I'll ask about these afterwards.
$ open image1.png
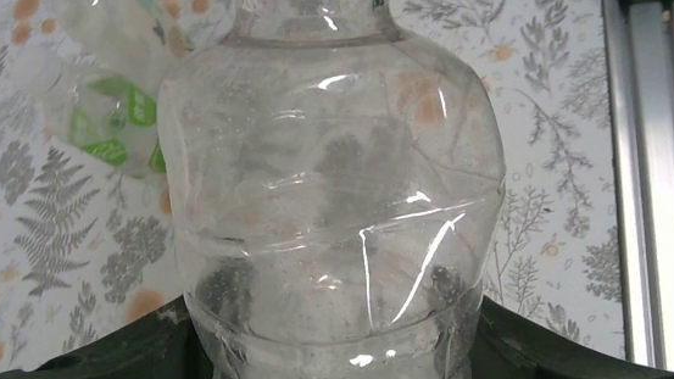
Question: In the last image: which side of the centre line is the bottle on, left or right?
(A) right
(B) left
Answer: B

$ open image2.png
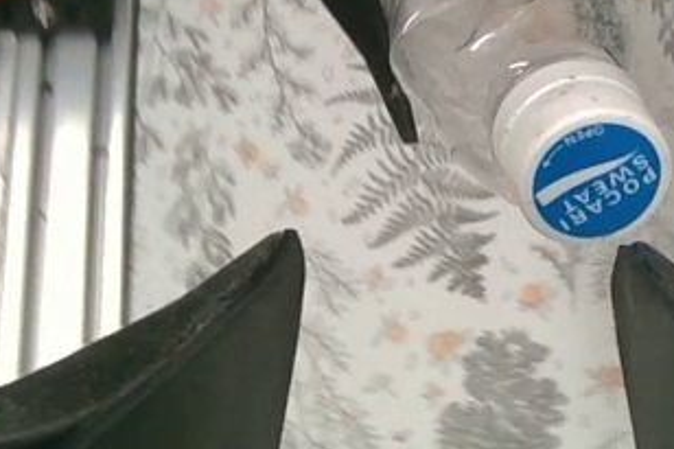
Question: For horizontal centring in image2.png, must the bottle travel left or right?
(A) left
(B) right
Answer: A

